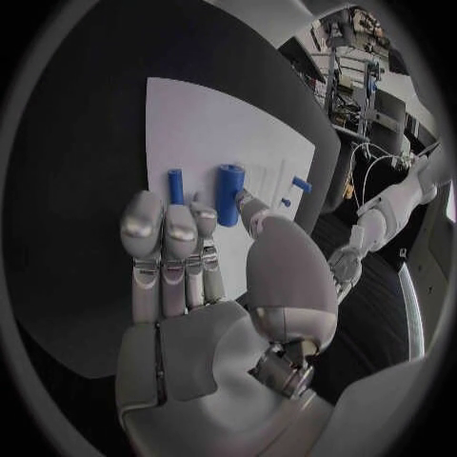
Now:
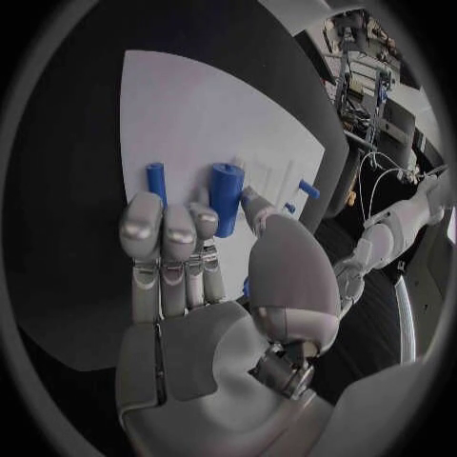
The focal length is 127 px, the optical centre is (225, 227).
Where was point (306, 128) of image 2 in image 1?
[296, 130]
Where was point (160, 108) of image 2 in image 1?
[178, 125]
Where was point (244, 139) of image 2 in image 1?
[243, 146]
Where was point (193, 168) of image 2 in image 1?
[204, 172]
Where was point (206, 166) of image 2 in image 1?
[213, 167]
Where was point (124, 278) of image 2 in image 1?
hidden
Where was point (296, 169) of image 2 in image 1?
[289, 168]
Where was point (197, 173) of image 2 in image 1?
[207, 176]
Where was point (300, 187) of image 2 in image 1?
[294, 183]
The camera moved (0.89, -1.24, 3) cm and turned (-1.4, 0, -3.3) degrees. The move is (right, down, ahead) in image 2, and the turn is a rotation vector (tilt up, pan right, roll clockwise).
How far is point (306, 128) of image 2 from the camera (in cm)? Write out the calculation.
Match in image 1: (296, 130)
Lens distortion: too large to triangulate
Estimated depth ≈ 17.7 cm
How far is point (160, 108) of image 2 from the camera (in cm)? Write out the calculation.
Match in image 1: (178, 125)
Lens distortion: too large to triangulate
Estimated depth ≈ 7.7 cm
